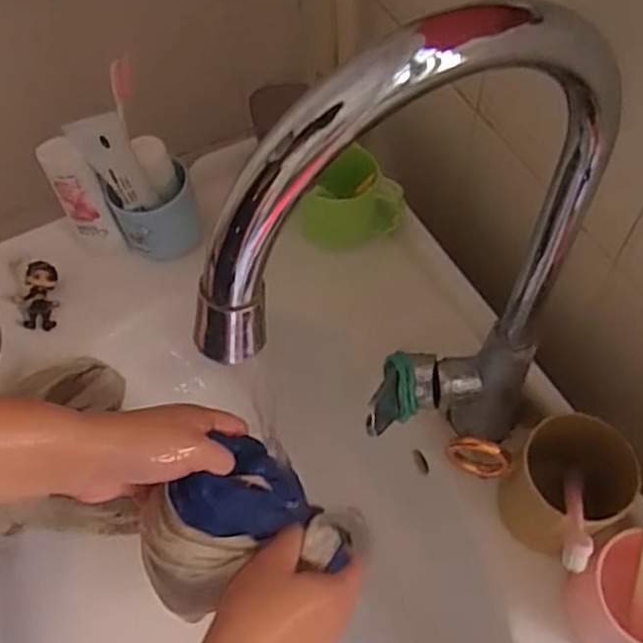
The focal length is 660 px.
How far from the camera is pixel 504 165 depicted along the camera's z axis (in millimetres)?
655

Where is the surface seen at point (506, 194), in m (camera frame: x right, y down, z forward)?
(0.192, -0.131, 0.679)

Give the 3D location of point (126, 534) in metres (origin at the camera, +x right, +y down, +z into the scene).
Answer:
(-0.172, 0.188, 0.591)

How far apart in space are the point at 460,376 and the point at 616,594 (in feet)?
0.634

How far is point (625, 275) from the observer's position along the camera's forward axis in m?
0.503

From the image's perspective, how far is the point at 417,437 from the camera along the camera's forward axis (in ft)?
2.130

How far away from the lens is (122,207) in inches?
24.14

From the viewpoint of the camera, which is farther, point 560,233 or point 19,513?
point 19,513

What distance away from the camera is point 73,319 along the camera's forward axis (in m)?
0.648

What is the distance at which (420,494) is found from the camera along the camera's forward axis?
651 millimetres

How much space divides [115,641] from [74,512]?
10.8 centimetres

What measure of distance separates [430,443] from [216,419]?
0.252 metres

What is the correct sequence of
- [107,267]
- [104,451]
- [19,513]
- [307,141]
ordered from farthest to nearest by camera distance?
[107,267] → [19,513] → [104,451] → [307,141]

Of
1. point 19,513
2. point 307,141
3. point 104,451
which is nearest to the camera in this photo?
point 307,141

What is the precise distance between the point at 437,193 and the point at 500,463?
13.20 inches

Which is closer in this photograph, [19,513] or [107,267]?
[19,513]

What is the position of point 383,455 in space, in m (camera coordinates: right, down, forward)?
(0.063, 0.137, 0.671)

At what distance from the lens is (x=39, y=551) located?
1.779 ft

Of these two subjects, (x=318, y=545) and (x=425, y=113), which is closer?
(x=318, y=545)

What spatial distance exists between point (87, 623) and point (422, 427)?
33.8 centimetres

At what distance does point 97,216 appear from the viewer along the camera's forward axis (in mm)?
638

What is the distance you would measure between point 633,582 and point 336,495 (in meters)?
0.303

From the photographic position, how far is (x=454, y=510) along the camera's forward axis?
0.628m
